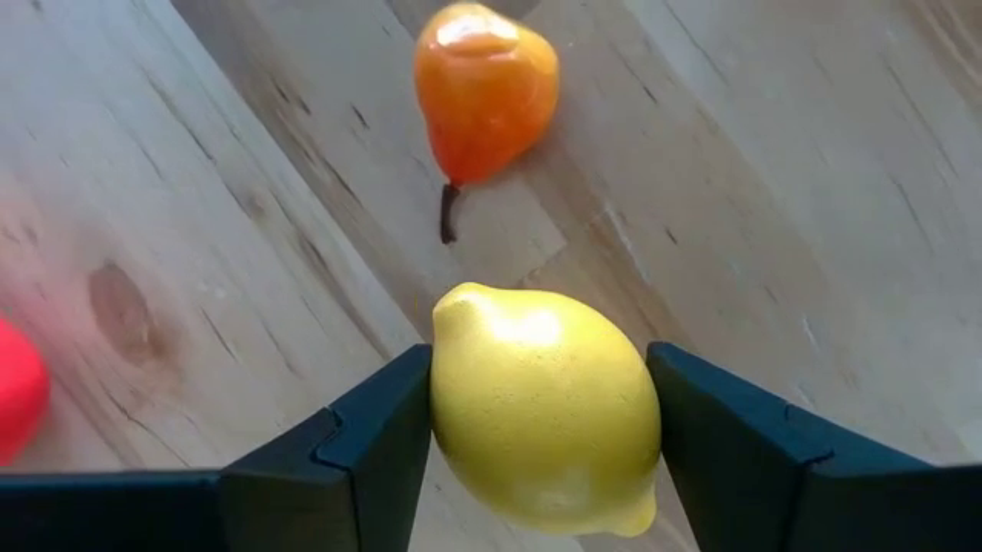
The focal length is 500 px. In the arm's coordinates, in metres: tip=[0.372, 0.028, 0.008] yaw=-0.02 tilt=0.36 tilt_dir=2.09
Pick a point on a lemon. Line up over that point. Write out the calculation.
Lemon: pixel (547, 422)
Spot straight below the gripper: (549, 360)
Offset right in the picture ≈ 0.002 m
Offset up in the picture ≈ -0.004 m
Picture right, in the arm's axes = (cos(yaw), sin(yaw)) = (cos(-0.02), sin(-0.02)) = (1.000, -0.020)
Picture up, in the arm's axes = (-sin(yaw), cos(yaw)) = (0.020, 1.000)
Move = offset right × picture right + offset up × picture up = 0.002 × (1.000, -0.020) + (-0.004) × (0.020, 1.000) = (0.002, -0.004) m
Target = tip + move = (0.372, 0.028) + (0.002, -0.004) = (0.374, 0.024) m
Distance to move = √(0.002² + (-0.004)²) = 0.004 m
Lined up to begin with (within 0.02 m)? 0.004 < 0.02, so yes
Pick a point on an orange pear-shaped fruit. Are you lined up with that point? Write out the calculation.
Orange pear-shaped fruit: pixel (485, 59)
Spot straight below the gripper: (549, 360)
Offset right in the picture ≈ -0.011 m
Offset up in the picture ≈ 0.061 m
Picture right, in the arm's axes = (cos(yaw), sin(yaw)) = (cos(-0.02), sin(-0.02)) = (1.000, -0.020)
Picture up, in the arm's axes = (-sin(yaw), cos(yaw)) = (0.020, 1.000)
Move = offset right × picture right + offset up × picture up = -0.011 × (1.000, -0.020) + 0.061 × (0.020, 1.000) = (-0.010, 0.061) m
Target = tip + move = (0.372, 0.028) + (-0.010, 0.061) = (0.362, 0.089) m
Distance to move = √((-0.010)² + 0.061²) = 0.062 m
Lined up (within 0.02 m)? 0.062 ≥ 0.02, so no
